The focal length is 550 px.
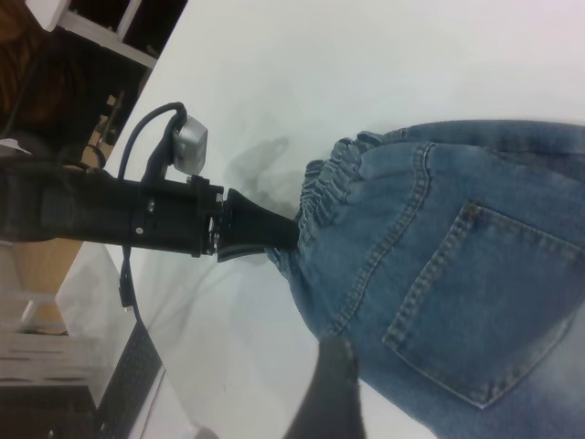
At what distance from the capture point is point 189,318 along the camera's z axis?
59.5 centimetres

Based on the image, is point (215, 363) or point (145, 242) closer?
point (145, 242)

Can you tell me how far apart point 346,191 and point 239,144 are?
18.0cm

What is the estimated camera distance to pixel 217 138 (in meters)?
0.62

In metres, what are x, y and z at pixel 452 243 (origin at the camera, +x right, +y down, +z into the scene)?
(0.114, 0.013, 0.386)

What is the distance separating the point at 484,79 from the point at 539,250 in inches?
5.39

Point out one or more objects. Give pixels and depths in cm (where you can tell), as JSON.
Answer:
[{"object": "waistband", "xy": [329, 183], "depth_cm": 46.2}, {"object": "black perforated strip", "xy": [128, 384]}, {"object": "back pocket", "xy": [483, 311], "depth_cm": 35.5}]

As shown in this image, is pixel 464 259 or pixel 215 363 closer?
pixel 464 259

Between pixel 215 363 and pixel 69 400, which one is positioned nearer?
pixel 215 363

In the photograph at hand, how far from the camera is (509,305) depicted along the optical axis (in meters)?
0.34

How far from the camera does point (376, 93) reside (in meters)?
0.47

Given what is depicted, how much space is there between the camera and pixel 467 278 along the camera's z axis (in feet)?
1.20

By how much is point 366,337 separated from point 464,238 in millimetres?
102

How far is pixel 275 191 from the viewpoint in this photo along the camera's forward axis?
535 millimetres

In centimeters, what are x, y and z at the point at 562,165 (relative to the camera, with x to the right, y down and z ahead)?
(17.0, -3.7, 34.6)

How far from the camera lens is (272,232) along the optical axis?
1.477 feet

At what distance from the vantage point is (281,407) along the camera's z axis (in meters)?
0.48

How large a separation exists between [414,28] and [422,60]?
0.105ft
